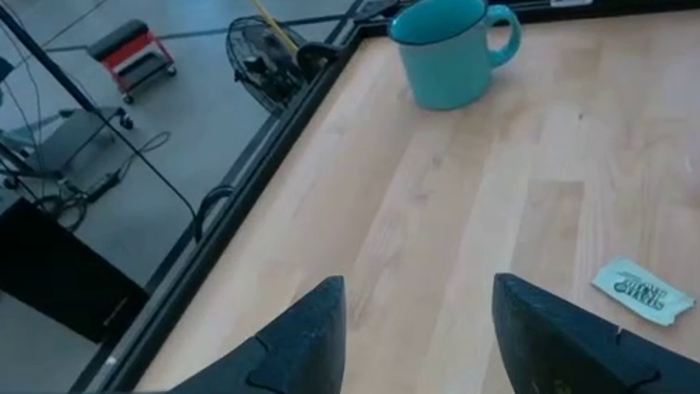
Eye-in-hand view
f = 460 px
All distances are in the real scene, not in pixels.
need distance point (140, 297) to point (13, 124)
A rough figure will do. Spell it out.
Answer: two hundred fifteen centimetres
Does point (13, 124) fall at a range of less than 700 centimetres from the camera? Return a boolean.
Answer: true
From the camera, how far is point (597, 84)? A rough figure will do. Spell it out.
Answer: forty-nine centimetres
For the log: distance between point (78, 95) and point (75, 338)? A rough figure will do. Spell it out.
Answer: one hundred seventy-seven centimetres
